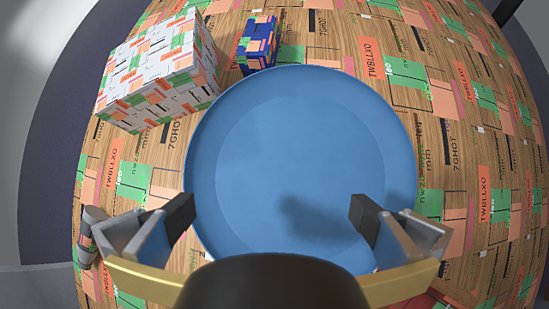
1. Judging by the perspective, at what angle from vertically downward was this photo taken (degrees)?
15 deg
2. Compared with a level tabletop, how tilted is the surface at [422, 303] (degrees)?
61 deg
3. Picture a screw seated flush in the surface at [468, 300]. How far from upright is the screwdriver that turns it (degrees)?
0 deg
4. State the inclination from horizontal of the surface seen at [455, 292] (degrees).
90 deg
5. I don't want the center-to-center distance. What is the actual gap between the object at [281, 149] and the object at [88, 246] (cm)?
18 cm
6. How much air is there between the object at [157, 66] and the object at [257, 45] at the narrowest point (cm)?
4 cm
